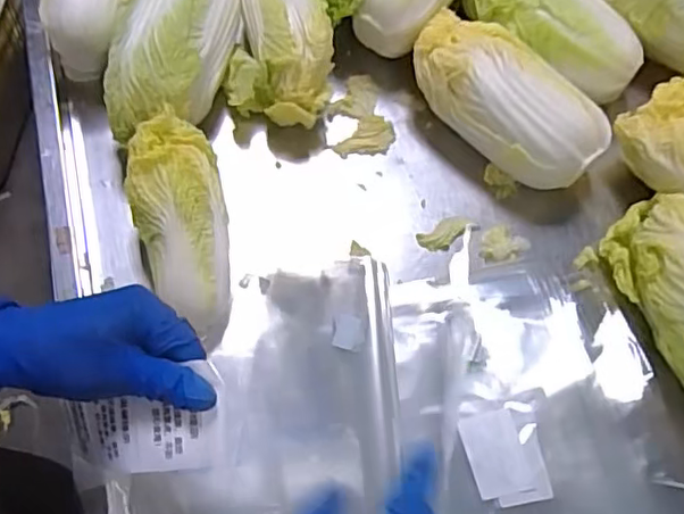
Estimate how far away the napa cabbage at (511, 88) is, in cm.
59.1
